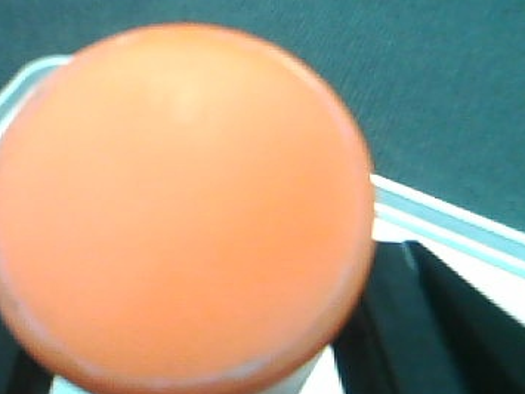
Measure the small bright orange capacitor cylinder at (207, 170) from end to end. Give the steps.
Real span ≈ 4.4 cm
Edge pixels: (81, 386), (279, 49)
Span in the image = √((279 - 81)² + (386 - 49)²) = 391 px
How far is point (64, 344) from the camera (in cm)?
7.2
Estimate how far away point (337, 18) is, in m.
0.339
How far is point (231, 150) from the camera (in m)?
0.080
